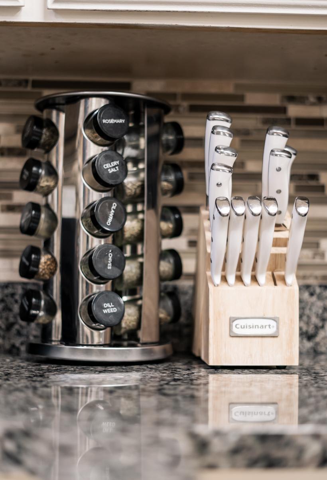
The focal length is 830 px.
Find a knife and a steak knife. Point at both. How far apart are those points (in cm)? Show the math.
Knife: at (249, 238), depth ≈ 97.4 cm
Steak knife: at (296, 237), depth ≈ 97.4 cm
Gap across the image ≈ 5.5 cm
Depth gap = 97.4 − 97.4 = 0.0 cm
Distance = √(gap across the image² + depth gap²) = √(5.5² + 0.0²) = 5.5 cm
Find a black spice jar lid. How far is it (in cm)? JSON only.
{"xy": [106, 308], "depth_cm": 97.9}
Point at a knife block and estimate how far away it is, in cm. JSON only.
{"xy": [245, 310], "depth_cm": 98.9}
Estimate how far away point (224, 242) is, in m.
0.971
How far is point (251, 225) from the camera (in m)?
0.967
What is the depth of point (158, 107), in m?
1.060
